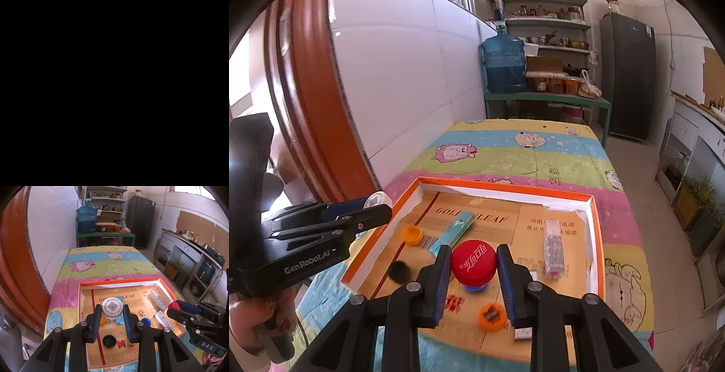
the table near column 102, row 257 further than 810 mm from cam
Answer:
nope
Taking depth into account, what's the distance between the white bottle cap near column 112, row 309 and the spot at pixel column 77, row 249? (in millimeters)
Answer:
approximately 568 mm
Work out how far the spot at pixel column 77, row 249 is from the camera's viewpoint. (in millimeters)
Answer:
approximately 549 mm
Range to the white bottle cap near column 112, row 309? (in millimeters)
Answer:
approximately 116 mm
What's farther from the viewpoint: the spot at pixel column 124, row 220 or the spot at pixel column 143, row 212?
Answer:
the spot at pixel column 124, row 220
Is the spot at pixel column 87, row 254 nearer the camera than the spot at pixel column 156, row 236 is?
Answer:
yep
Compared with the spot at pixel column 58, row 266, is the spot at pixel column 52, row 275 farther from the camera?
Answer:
nope
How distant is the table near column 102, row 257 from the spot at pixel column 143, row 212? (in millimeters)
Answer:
approximately 2085 mm
